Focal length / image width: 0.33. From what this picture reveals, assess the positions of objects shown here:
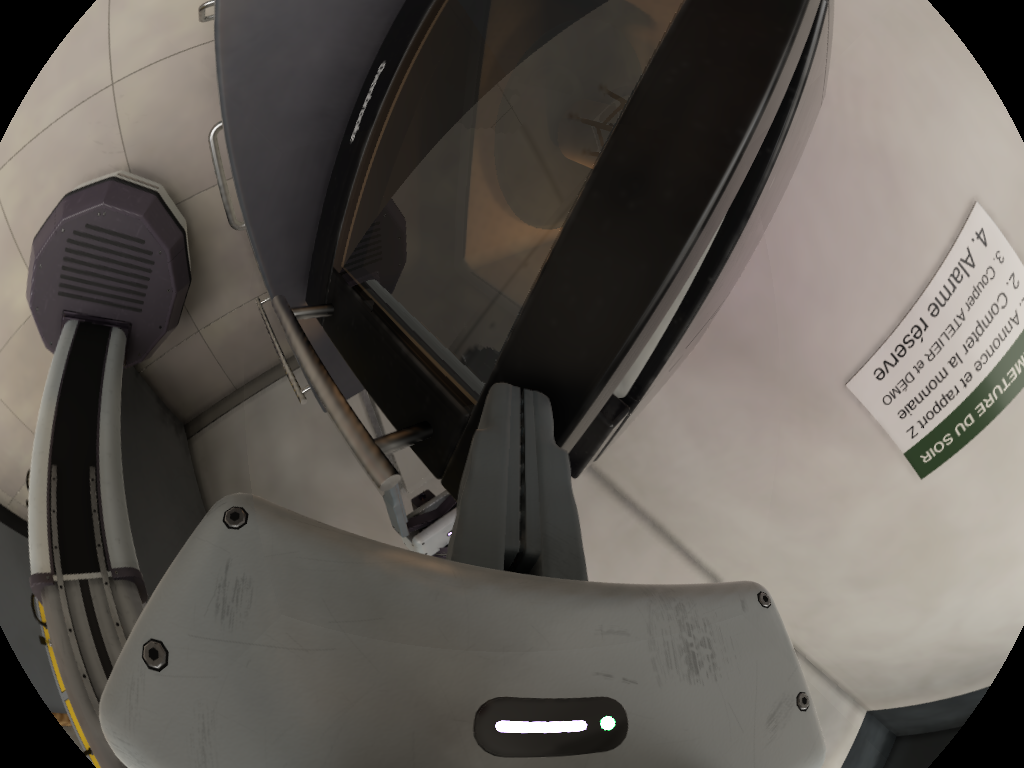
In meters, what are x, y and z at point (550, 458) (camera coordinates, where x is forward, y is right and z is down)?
(0.091, 0.010, 0.020)

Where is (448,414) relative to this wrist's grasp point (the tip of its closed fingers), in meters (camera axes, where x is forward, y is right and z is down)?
(0.019, -0.032, 0.013)

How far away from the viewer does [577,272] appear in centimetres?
11.0

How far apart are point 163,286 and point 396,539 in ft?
3.156

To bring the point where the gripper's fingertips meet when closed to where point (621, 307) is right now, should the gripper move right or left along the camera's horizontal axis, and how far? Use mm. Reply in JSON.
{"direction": "right", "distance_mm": 34}

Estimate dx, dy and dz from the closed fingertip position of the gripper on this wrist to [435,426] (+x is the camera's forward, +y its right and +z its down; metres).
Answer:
(0.027, -0.041, 0.020)

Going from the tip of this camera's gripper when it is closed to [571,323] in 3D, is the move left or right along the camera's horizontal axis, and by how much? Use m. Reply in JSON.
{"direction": "right", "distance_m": 0.019}

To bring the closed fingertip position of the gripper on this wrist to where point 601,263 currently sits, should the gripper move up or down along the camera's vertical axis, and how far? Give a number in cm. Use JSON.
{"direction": "up", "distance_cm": 4.1}

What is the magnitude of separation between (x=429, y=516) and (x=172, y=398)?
1.289 m

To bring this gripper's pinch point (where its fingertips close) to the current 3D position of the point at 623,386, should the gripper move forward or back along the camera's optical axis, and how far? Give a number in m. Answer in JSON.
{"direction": "forward", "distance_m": 0.127}

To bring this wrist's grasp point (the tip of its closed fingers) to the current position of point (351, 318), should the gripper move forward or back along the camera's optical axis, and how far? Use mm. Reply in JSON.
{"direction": "forward", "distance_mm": 62}

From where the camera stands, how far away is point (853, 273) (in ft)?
1.055

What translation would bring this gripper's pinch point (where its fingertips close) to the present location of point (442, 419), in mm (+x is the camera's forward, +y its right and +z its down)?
(22, -36, 16)

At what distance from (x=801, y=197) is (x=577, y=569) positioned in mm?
608

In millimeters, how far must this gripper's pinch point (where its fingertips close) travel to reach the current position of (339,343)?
154

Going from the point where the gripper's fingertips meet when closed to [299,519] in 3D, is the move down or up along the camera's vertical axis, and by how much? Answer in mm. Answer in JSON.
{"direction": "down", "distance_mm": 18}

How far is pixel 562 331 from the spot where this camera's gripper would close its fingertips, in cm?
3.8

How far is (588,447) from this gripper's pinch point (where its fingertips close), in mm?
177

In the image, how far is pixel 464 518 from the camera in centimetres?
6.6

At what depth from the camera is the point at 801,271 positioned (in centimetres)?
39.6
